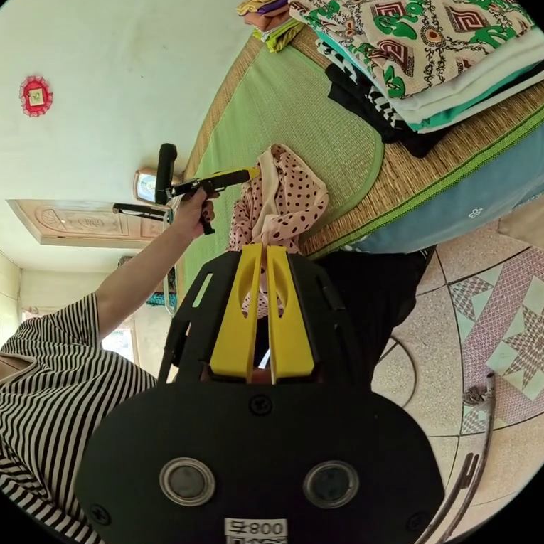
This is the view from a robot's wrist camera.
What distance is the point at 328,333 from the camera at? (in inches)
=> 2.9 inches
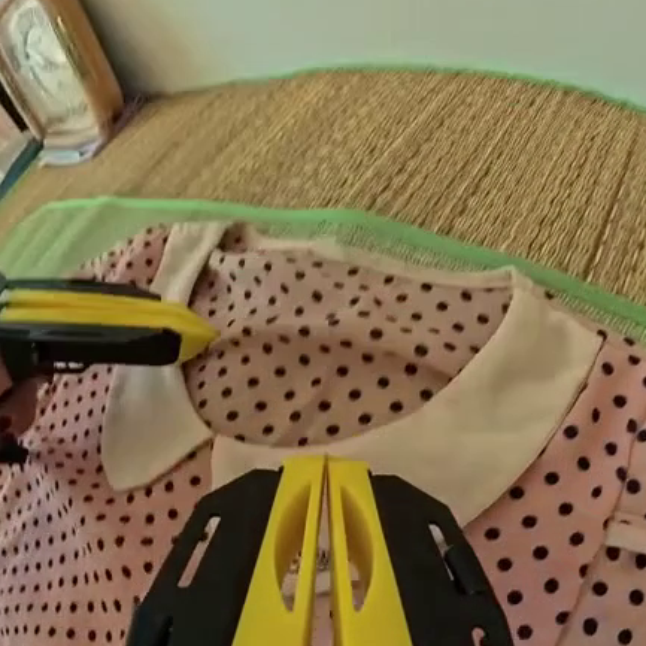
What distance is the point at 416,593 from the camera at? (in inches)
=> 2.6 inches
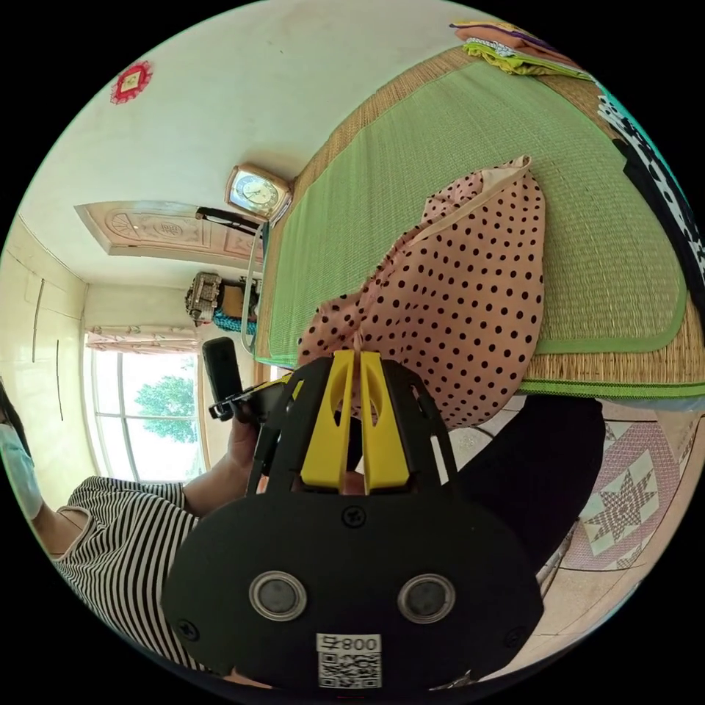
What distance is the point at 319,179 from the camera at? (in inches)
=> 19.5 inches
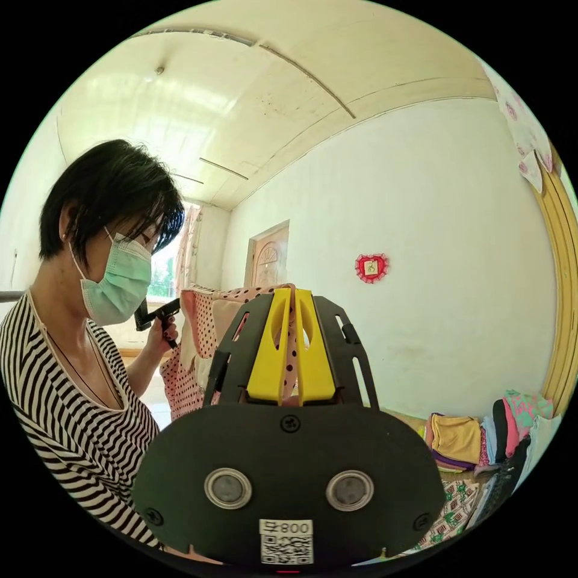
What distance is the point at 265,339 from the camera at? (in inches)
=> 3.1 inches
